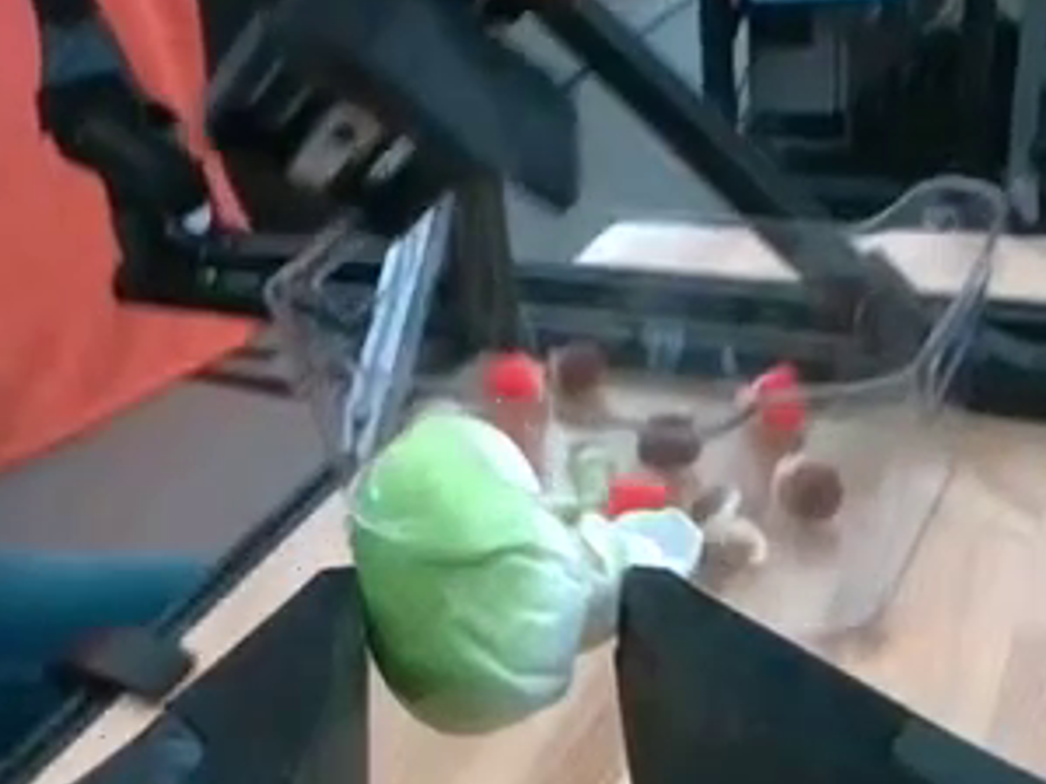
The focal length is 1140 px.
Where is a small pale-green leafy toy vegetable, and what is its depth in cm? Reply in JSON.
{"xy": [481, 572], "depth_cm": 9.2}
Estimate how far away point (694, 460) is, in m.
0.448
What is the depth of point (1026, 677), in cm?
35.7
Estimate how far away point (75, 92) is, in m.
0.659
